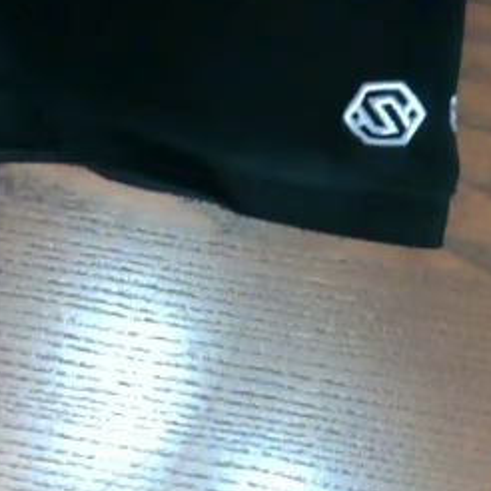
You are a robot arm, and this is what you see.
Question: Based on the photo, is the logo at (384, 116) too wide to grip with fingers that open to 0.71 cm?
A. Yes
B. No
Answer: A

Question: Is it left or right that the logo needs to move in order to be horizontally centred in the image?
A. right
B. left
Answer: B

